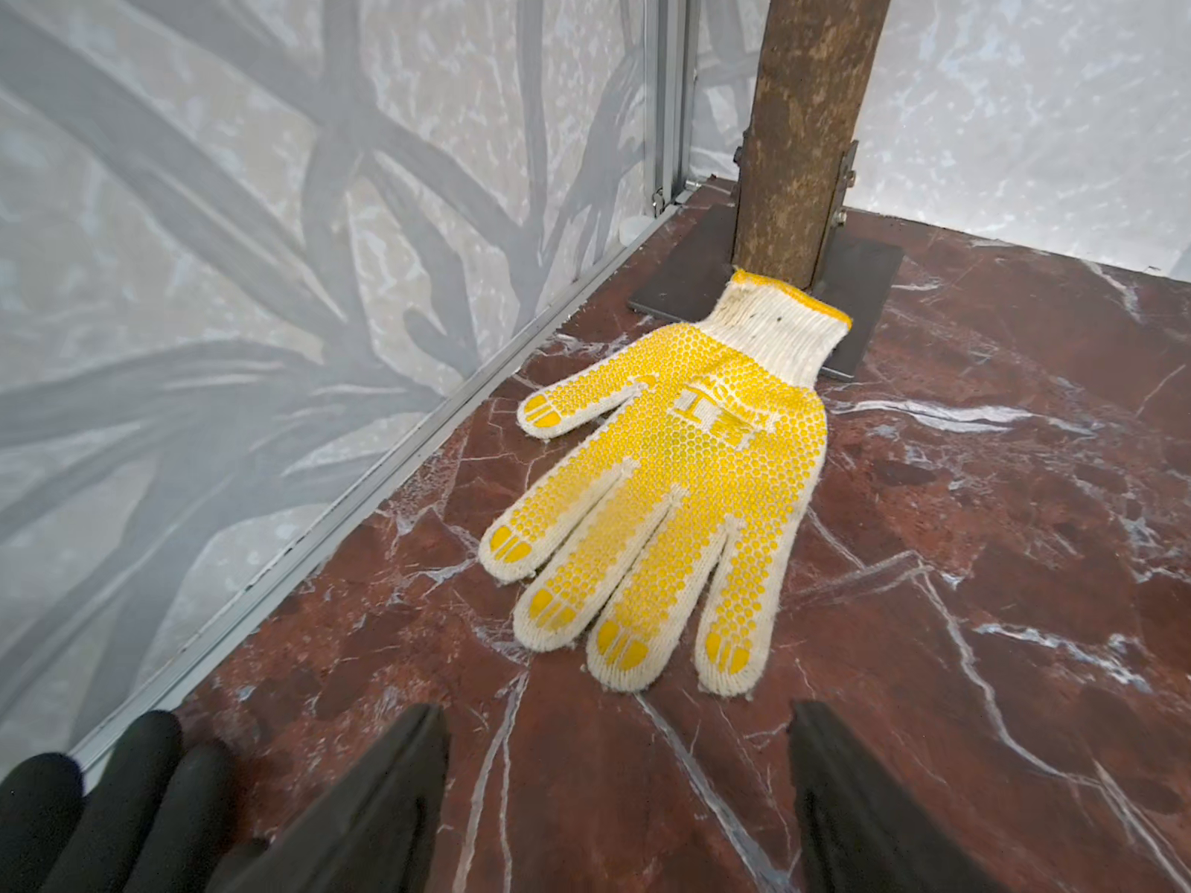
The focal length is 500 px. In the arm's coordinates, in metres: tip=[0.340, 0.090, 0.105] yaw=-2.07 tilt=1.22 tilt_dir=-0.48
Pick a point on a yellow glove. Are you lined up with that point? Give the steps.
Yellow glove: pixel (678, 494)
Going straight down, the gripper lands at: (625, 817)
Offset right in the image: about 0.026 m
Offset up in the image: about 0.112 m
Image right, in the arm's axes = (cos(yaw), sin(yaw)) = (cos(-2.07), sin(-2.07)) = (-0.479, -0.878)
Image up, in the arm's axes = (-sin(yaw), cos(yaw)) = (0.878, -0.479)
Move = offset right * image right + offset up * image up = 0.026 * (-0.479, -0.878) + 0.112 * (0.878, -0.479) = (0.086, -0.076) m
New position = tip + move = (0.340, 0.090) + (0.086, -0.076) = (0.426, 0.014) m
Distance to move = sqrt(0.086^2 + (-0.076)^2) = 0.115 m
Lined up (within 0.02 m)? 0.115 >= 0.02, so no
